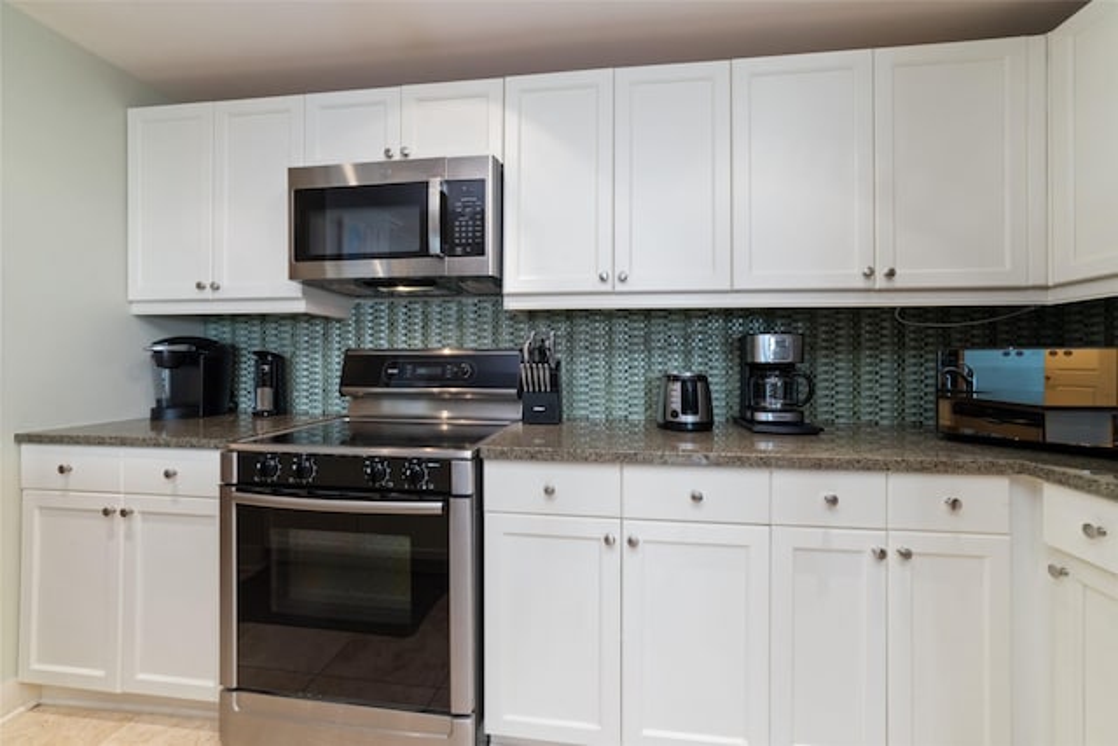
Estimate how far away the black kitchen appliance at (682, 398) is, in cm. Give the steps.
Opposite edges: (686, 372), (687, 432)
Physical size ≈ 20.4 cm
Apparent size = √((687 − 686)² + (432 − 372)²) = 60 px
Focal length ≈ 550 px
Depth = focal length × physical size ÷ apparent size = 550 × 20.4 ÷ 60 = 187.0 cm
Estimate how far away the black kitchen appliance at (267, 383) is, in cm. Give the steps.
Opposite edges: (268, 350), (268, 416)
Physical size ≈ 27.8 cm
Apparent size = 416 − 350 = 66 px
Depth = focal length × physical size ÷ apparent size = 550 × 27.8 ÷ 66 = 231.7 cm
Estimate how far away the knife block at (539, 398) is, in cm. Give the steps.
Opposite edges: (541, 364), (541, 425)
Physical size ≈ 22.4 cm
Apparent size = 425 − 364 = 61 px
Depth = focal length × physical size ÷ apparent size = 550 × 22.4 ÷ 61 = 202.0 cm
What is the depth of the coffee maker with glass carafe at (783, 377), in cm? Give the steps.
Opposite edges: (778, 331), (778, 433)
Physical size ≈ 34.0 cm
Apparent size = 433 − 331 = 102 px
Depth = focal length × physical size ÷ apparent size = 550 × 34.0 ÷ 102 = 183.3 cm
